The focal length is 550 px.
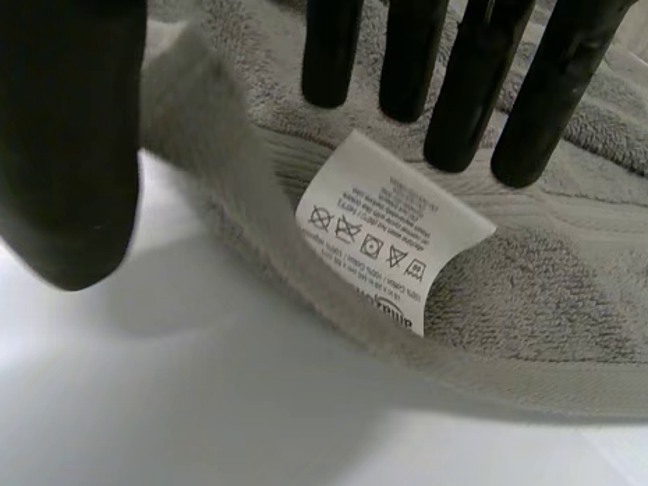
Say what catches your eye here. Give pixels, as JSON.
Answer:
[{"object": "white care label", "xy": [390, 231]}]

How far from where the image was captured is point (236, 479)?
144 millimetres

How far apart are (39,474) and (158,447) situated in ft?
0.091

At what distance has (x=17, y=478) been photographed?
13.2 centimetres

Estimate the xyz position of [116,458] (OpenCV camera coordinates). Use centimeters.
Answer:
(-5.2, 5.5, 13.9)

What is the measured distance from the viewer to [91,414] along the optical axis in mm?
144

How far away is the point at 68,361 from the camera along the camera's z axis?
0.490 feet

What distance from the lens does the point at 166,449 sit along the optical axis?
144mm

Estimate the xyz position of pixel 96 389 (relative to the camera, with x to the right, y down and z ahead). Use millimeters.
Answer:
(-61, 39, 147)

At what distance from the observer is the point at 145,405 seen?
0.148m

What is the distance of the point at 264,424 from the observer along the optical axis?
15.4 centimetres

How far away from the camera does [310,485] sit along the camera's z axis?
148 mm
